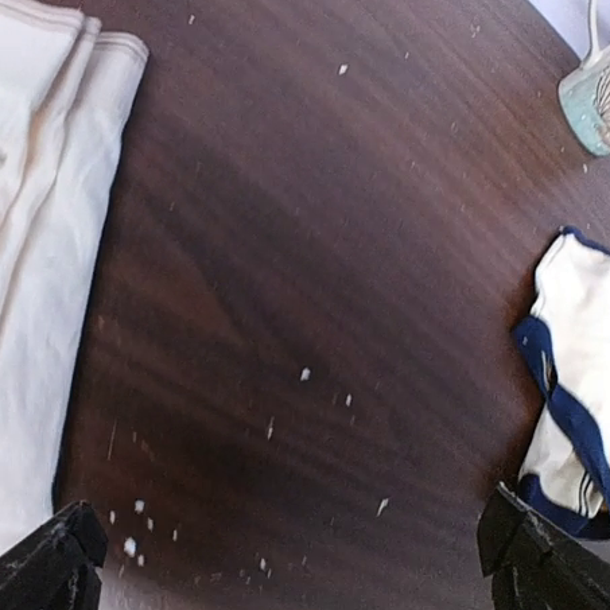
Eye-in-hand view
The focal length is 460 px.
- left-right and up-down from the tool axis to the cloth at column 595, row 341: 18.3 cm right and 3.3 cm down
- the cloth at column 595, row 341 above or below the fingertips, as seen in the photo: above
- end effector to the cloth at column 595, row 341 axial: 13.6 cm
